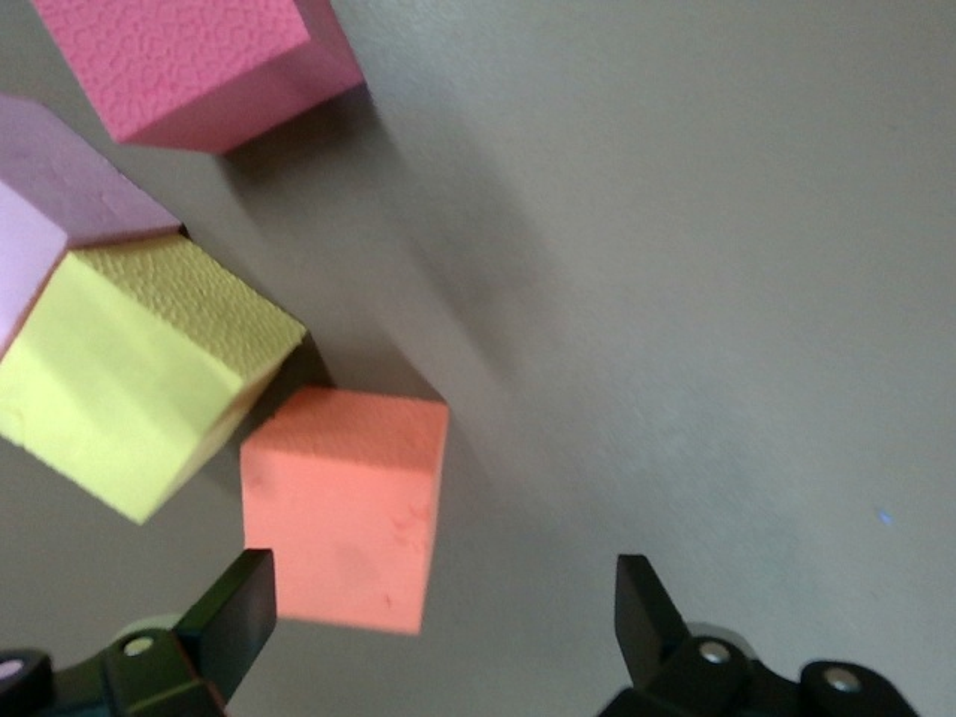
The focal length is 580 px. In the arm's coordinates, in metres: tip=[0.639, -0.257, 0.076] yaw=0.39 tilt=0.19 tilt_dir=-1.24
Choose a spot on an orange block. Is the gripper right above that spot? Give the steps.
Orange block: pixel (348, 510)
Spot straight below the gripper: (459, 461)
Error right in the image: about -0.032 m
Error up in the image: about 0.012 m, after correcting for the viewing angle (in raw pixels, the point is below the landing spot)
Image right, in the arm's axes = (cos(yaw), sin(yaw)) = (cos(0.39), sin(0.39)) = (0.925, 0.380)
Image up, in the arm's axes = (-sin(yaw), cos(yaw)) = (-0.380, 0.925)
Move = error right * image right + error up * image up = -0.032 * (0.925, 0.380) + 0.012 * (-0.380, 0.925) = (-0.034, -0.001) m
New position = tip + move = (0.639, -0.257) + (-0.034, -0.001) = (0.605, -0.258) m
Length of the move = sqrt((-0.034)^2 + (-0.001)^2) = 0.034 m
Lined up (within 0.02 m)? 0.034 >= 0.02, so no
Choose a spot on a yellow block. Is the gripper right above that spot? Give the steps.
Yellow block: pixel (133, 374)
Spot straight below the gripper: (459, 461)
Error right in the image: about -0.091 m
Error up in the image: about 0.058 m
Image right, in the arm's axes = (cos(yaw), sin(yaw)) = (cos(0.39), sin(0.39)) = (0.925, 0.380)
Image up, in the arm's axes = (-sin(yaw), cos(yaw)) = (-0.380, 0.925)
Move = error right * image right + error up * image up = -0.091 * (0.925, 0.380) + 0.058 * (-0.380, 0.925) = (-0.106, 0.019) m
New position = tip + move = (0.639, -0.257) + (-0.106, 0.019) = (0.533, -0.238) m
Length of the move = sqrt((-0.106)^2 + 0.019^2) = 0.108 m
Lined up (within 0.02 m)? 0.108 >= 0.02, so no
